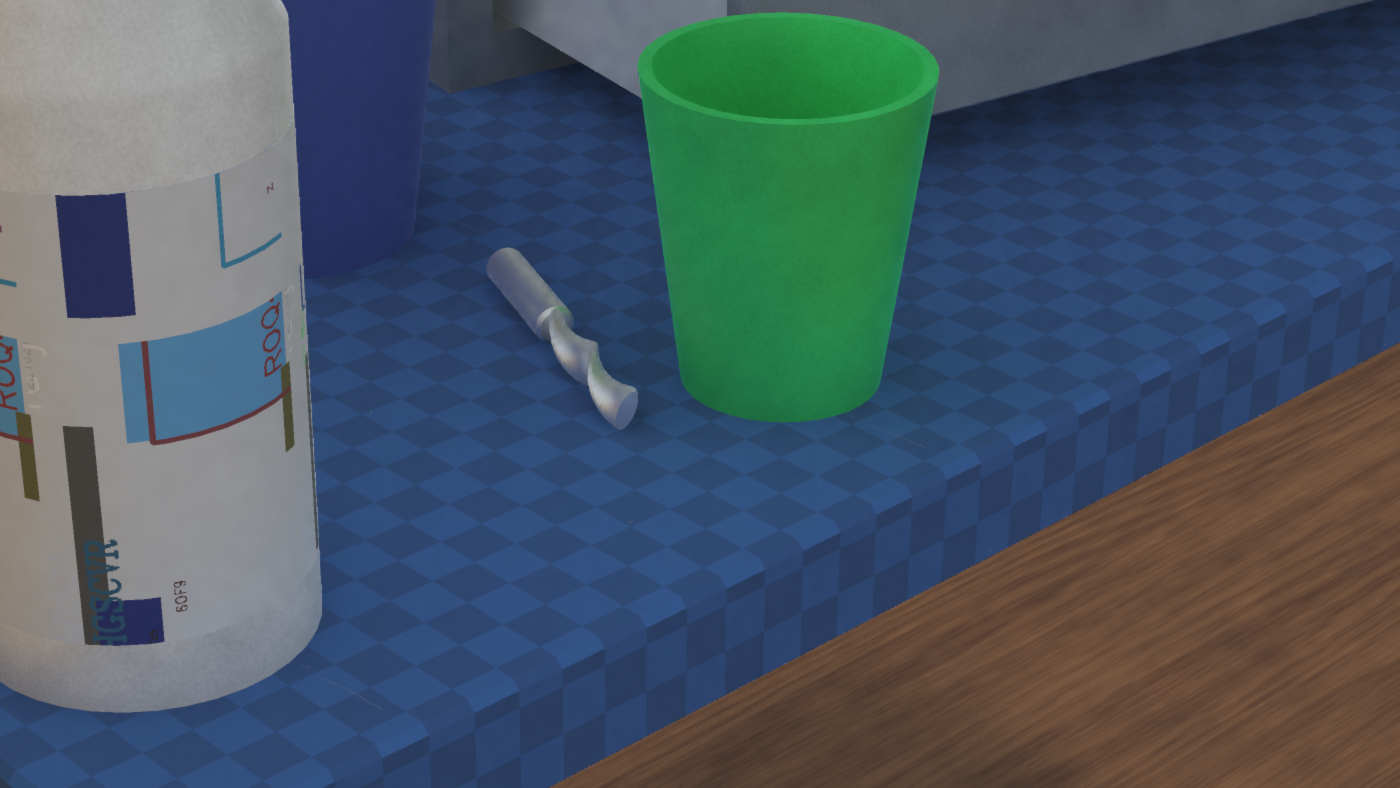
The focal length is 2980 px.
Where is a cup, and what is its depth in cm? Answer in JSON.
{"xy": [784, 203], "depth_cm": 63.5}
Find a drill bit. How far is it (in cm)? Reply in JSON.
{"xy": [561, 334], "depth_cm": 68.9}
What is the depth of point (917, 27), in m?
0.769
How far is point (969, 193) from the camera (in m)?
0.780
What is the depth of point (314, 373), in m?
0.687
